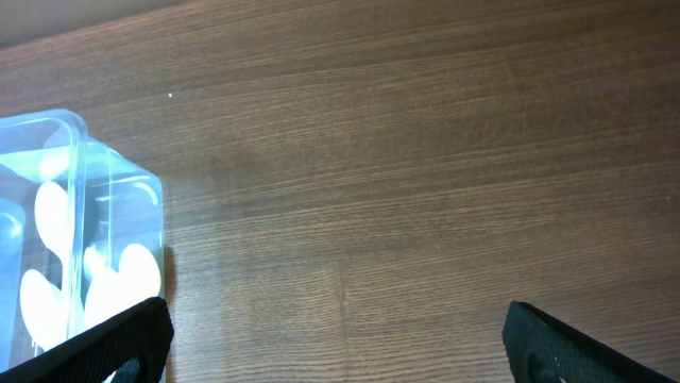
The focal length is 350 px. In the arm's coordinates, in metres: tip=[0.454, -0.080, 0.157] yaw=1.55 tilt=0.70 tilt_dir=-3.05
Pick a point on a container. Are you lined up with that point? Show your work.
Container: pixel (92, 209)
Where the gripper would land if it went straight down: (358, 296)
Gap right in the image ≈ -0.228 m
Gap up in the image ≈ 0.068 m
Image right, in the arm's axes = (cos(yaw), sin(yaw)) = (cos(1.55), sin(1.55)) = (0.021, 1.000)
Image up, in the arm's axes = (-sin(yaw), cos(yaw)) = (-1.000, 0.021)
Move = gap right · image right + gap up · image up = -0.228 · (0.021, 1.000) + 0.068 · (-1.000, 0.021) = (-0.073, -0.227) m
Goal = tip + move = (0.454, -0.080) + (-0.073, -0.227) = (0.381, -0.307) m
Distance to move = √((-0.073)² + (-0.227)²) = 0.238 m
Lined up (within 0.02 m)? 0.238 ≥ 0.02, so no
